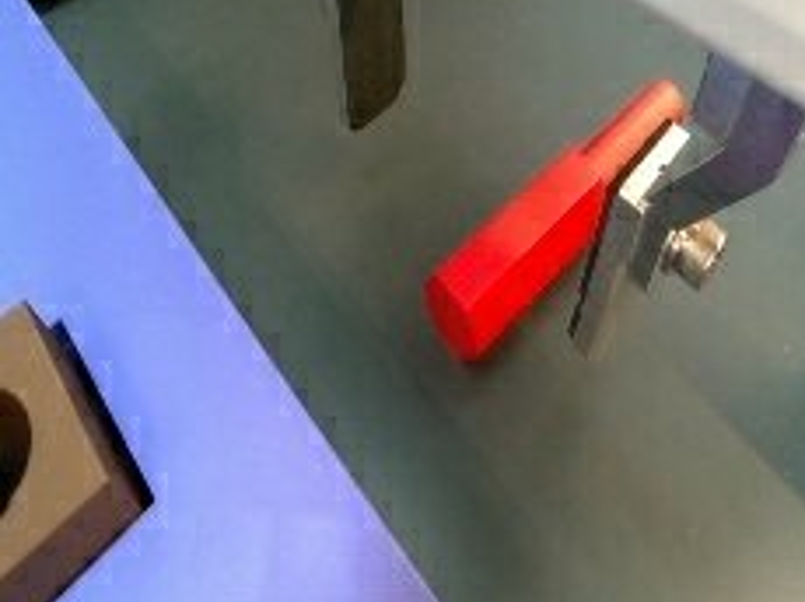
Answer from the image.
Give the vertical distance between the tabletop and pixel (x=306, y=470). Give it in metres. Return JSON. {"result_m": 0.054}
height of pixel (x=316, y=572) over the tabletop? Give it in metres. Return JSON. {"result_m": 0.054}
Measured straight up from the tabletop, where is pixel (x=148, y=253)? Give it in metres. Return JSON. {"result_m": 0.054}
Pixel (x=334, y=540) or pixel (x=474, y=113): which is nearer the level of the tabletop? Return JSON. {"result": "pixel (x=474, y=113)"}
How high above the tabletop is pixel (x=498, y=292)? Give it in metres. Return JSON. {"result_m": 0.018}
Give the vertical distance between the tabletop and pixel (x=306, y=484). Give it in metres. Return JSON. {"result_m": 0.054}
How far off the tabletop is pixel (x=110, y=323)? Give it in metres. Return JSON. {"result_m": 0.054}
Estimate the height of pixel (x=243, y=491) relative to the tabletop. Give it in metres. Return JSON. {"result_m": 0.054}
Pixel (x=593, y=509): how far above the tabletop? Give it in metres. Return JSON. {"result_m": 0.000}
